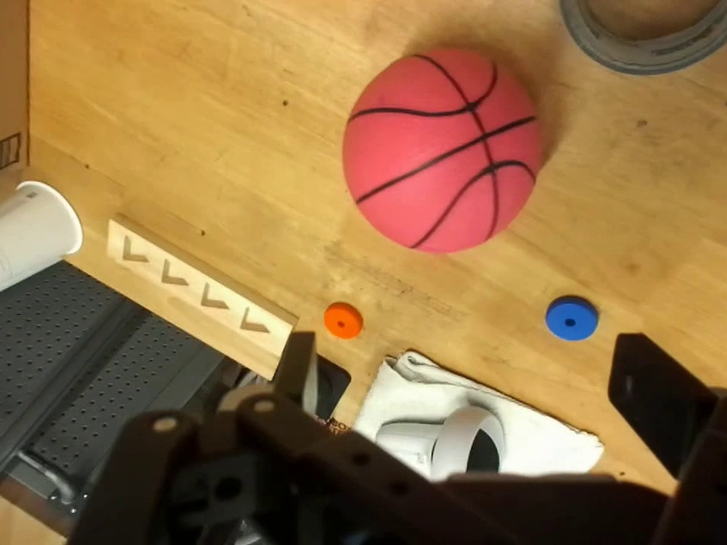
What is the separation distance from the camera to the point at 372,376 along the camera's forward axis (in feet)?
1.830

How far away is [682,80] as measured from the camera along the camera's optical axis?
32.8cm

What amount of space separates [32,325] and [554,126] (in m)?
1.080

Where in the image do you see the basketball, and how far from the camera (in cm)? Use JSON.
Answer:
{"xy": [442, 152], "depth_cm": 28.9}

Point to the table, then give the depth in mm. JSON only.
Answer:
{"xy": [692, 242], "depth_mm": 375}

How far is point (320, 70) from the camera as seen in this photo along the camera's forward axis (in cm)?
40.5

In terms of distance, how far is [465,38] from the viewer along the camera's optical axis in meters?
0.359

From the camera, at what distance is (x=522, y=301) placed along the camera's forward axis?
1.470 feet

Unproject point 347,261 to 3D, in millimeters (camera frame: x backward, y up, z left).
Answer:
(-491, 10, 14)

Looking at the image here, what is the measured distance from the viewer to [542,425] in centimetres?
50.4

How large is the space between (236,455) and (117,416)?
104.0cm

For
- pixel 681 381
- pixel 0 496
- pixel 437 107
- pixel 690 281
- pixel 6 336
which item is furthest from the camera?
pixel 6 336

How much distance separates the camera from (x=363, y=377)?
0.563 metres

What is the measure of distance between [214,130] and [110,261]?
22.8 centimetres

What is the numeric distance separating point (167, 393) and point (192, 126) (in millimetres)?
768

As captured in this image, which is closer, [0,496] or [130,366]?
[0,496]

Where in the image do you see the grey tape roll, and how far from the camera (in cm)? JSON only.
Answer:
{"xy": [639, 59], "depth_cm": 28.7}

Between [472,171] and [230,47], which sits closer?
[472,171]

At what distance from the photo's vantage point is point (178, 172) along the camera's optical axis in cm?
50.6

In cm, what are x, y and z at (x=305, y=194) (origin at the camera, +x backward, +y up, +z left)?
(-46.8, 6.6, 4.9)
